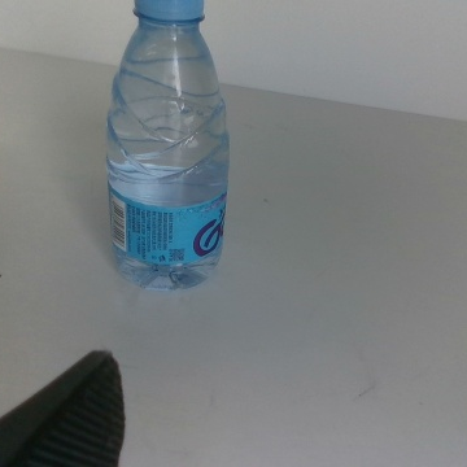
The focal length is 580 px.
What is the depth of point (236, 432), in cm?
27.1
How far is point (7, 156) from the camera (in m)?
0.46
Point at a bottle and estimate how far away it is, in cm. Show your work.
Position in the image: (166, 157)
Edges: (108, 145), (227, 145)
Size in pixels = 227 - 108 = 119 px
True size ≈ 6.3 cm
Distance from the camera = focal length · true size / size in pixels = 580 · 6.3 / 119 = 30.7 cm
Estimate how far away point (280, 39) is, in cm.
60.3
